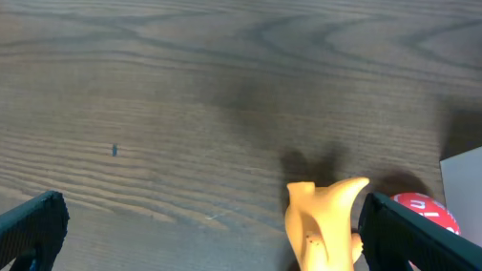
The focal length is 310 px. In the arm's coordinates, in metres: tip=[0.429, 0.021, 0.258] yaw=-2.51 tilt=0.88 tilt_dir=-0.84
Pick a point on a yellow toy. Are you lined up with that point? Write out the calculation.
Yellow toy: at (326, 247)
Spot straight below the gripper: (235, 229)
Gap right in the picture ≈ 0.078 m
Gap up in the picture ≈ -0.016 m
Picture right, in the arm's axes = (cos(yaw), sin(yaw)) = (cos(-2.51), sin(-2.51)) = (-0.807, -0.590)
Picture up, in the arm's axes = (-sin(yaw), cos(yaw)) = (0.590, -0.807)
Move = gap right × picture right + gap up × picture up = 0.078 × (-0.807, -0.590) + (-0.016) × (0.590, -0.807) = (-0.072, -0.033) m
Goal = tip + move = (0.429, 0.021) + (-0.072, -0.033) = (0.357, -0.012) m
Distance to move = √((-0.072)² + (-0.033)²) = 0.079 m
Lined up (within 0.02 m)? 0.079 ≥ 0.02, so no
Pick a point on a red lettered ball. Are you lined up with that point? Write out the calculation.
Red lettered ball: at (416, 200)
Spot straight below the gripper: (235, 229)
Gap right in the picture ≈ 0.163 m
Gap up in the picture ≈ 0.022 m
Picture right, in the arm's axes = (cos(yaw), sin(yaw)) = (cos(-2.51), sin(-2.51)) = (-0.807, -0.590)
Picture up, in the arm's axes = (-sin(yaw), cos(yaw)) = (0.590, -0.807)
Move = gap right × picture right + gap up × picture up = 0.163 × (-0.807, -0.590) + 0.022 × (0.590, -0.807) = (-0.119, -0.114) m
Goal = tip + move = (0.429, 0.021) + (-0.119, -0.114) = (0.310, -0.093) m
Distance to move = √((-0.119)² + (-0.114)²) = 0.165 m
Lined up (within 0.02 m)? 0.165 ≥ 0.02, so no
